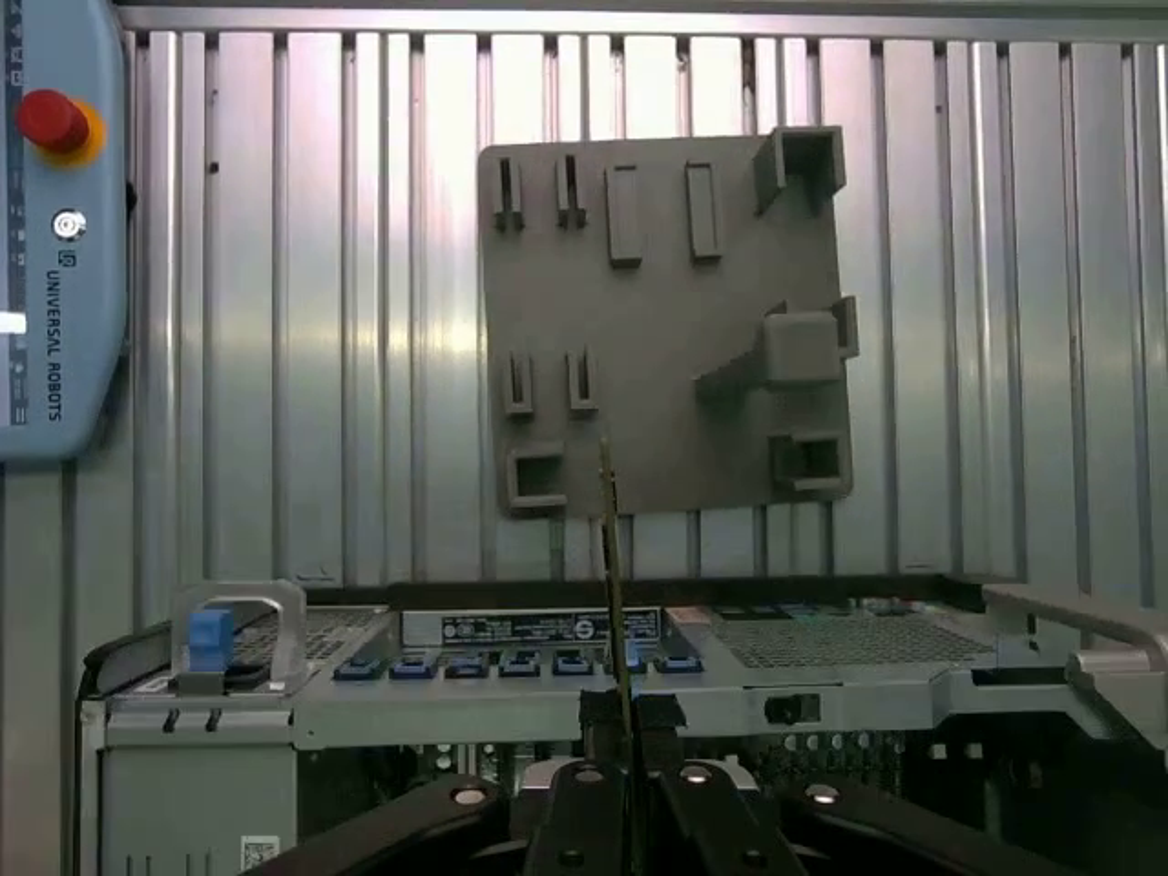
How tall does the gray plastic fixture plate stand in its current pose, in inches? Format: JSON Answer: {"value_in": 5.7}
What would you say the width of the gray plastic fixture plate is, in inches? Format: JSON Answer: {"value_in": 7.9}
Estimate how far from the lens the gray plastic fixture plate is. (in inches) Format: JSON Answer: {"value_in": 16.4}
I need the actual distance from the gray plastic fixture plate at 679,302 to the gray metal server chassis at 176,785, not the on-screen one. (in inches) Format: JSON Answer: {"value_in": 12.9}
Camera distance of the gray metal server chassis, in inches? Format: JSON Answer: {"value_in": 9.6}
